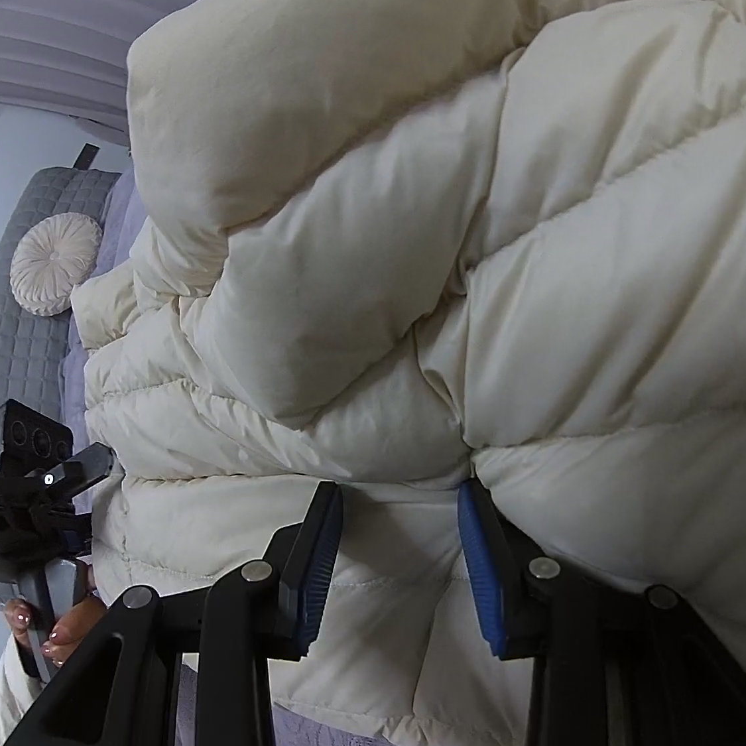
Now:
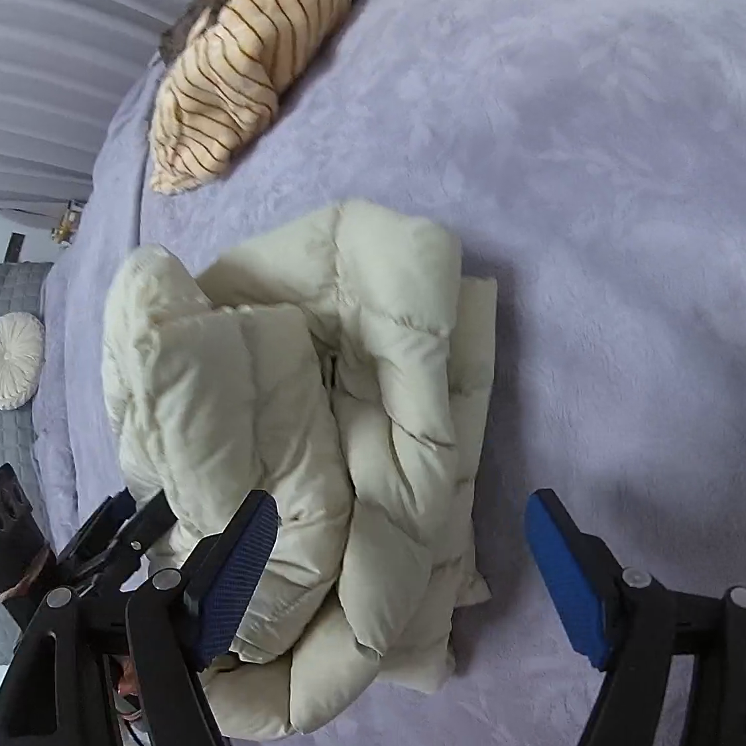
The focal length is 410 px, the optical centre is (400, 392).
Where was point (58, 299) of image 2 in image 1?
[123, 200]
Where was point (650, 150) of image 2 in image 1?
out of view
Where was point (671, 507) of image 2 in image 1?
out of view
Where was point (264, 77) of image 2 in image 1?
out of view
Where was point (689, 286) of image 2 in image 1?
out of view
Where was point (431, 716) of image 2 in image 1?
out of view
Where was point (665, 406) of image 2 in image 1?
out of view
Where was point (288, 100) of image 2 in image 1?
out of view
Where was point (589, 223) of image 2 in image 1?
out of view
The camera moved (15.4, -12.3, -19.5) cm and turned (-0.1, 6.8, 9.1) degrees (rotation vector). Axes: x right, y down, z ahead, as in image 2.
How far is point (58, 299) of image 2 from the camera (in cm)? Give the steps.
Same point in image 1: (123, 200)
Lens distortion: too large to triangulate
Depth ≈ 105.2 cm
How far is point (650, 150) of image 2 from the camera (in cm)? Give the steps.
Same point in image 1: out of view, so can't triangulate
Depth ≈ 13.2 cm
